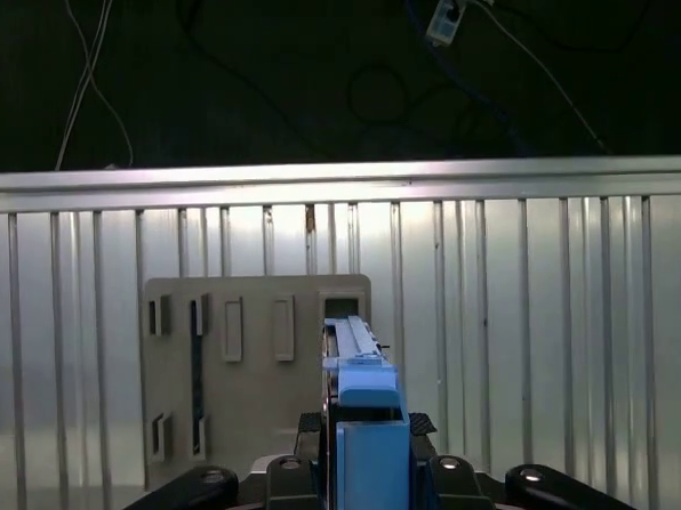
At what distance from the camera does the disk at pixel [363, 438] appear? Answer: 4.9 inches.
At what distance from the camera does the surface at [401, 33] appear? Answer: 49.8 inches.
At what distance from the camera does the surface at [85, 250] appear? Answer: 16.4 inches.
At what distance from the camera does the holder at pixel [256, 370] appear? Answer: 16.2 inches.
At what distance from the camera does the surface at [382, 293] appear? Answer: 16.8 inches.
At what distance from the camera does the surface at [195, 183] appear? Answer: 16.6 inches.
